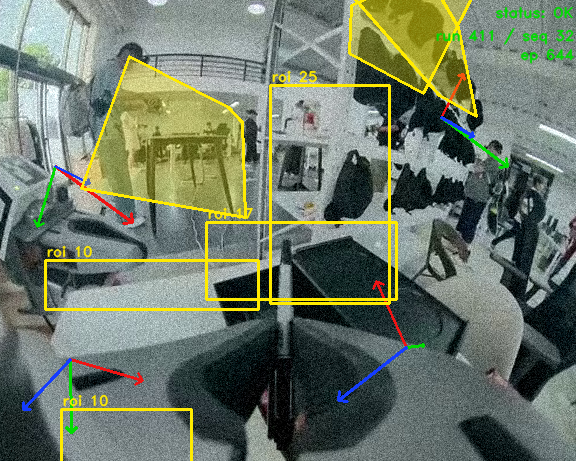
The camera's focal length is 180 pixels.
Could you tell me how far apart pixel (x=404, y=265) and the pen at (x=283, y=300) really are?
About 1690 millimetres.
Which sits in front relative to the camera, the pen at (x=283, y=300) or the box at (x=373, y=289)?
The pen.
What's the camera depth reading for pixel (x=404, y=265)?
About 1410 millimetres.
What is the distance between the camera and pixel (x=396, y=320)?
About 175 millimetres.
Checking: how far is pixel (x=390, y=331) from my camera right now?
About 162 millimetres.
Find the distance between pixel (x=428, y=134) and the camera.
About 726 millimetres.
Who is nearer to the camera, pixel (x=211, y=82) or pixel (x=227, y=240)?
Pixel (x=227, y=240).
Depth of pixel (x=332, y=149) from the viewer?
About 513 millimetres.
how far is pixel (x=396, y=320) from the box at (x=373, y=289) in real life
About 52 millimetres.
